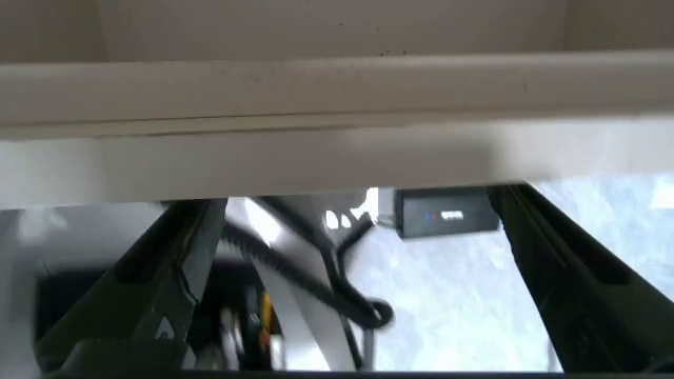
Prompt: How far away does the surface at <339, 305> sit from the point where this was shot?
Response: 49.7 cm

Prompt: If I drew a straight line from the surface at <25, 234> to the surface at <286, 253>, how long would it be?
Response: 31.8 cm

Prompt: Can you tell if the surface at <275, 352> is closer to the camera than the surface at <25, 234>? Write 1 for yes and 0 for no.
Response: 0

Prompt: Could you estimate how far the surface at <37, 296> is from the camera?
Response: 41.9 cm

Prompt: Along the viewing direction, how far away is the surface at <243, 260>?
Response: 45.4 cm

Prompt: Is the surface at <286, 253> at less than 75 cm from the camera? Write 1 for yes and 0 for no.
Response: 1

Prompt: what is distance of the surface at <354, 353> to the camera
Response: 52.1 cm

